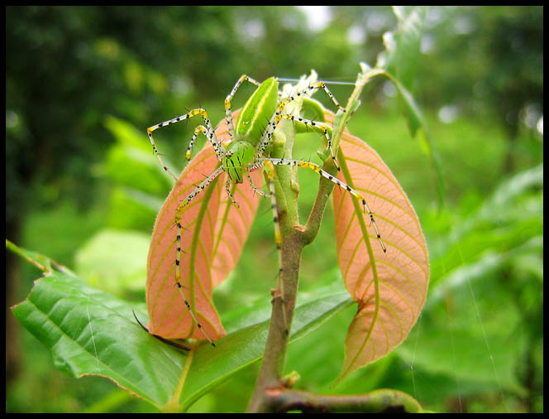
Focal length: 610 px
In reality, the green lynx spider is 4cm wide.
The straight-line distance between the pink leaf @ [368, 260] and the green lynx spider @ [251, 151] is 3cm.
